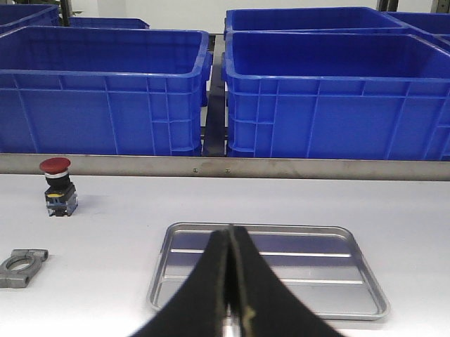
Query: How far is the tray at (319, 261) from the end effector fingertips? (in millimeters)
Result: approx 309 mm
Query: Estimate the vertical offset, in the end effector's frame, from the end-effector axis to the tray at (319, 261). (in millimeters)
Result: down by 176 mm
